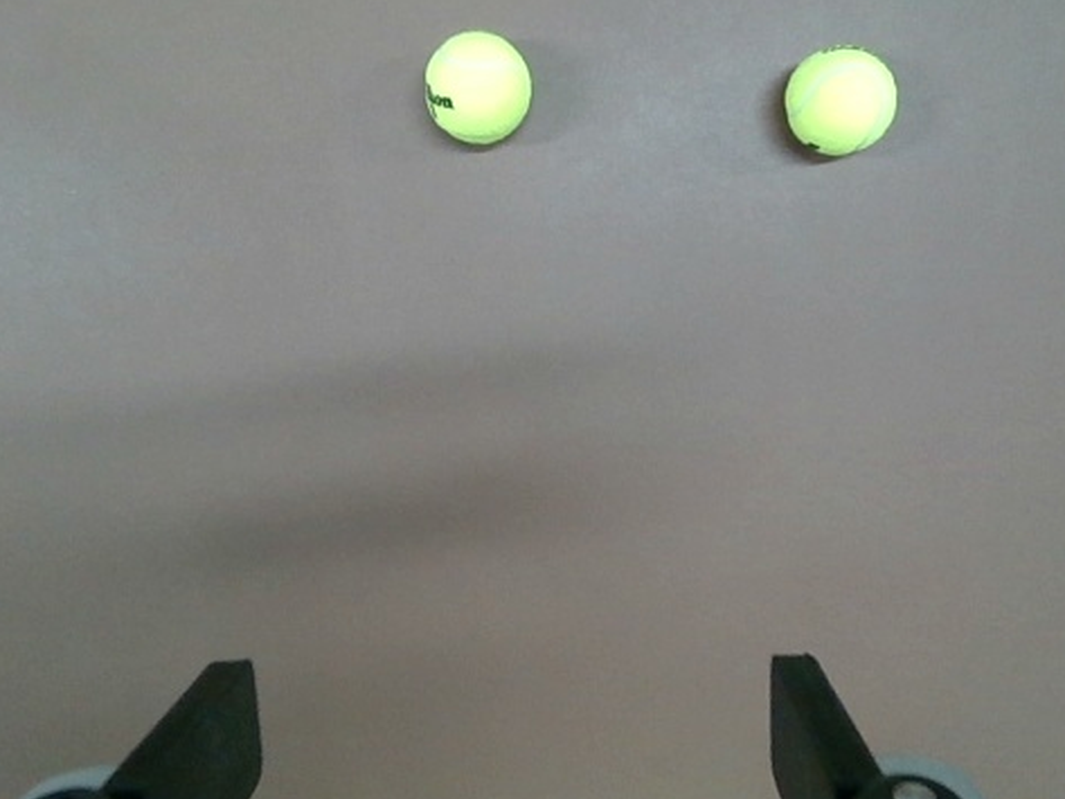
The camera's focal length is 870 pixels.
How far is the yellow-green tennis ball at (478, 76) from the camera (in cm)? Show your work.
True span ≈ 6.7 cm
Endpoints: (478, 32), (478, 142)
Span in pixels = 142 - 32 = 110 px
Distance from the camera = focal length * true span / span in pixels = 870 * 6.7 / 110 = 53.0 cm
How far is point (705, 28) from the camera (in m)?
0.576
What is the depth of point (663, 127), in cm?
58.6
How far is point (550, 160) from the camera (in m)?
0.589
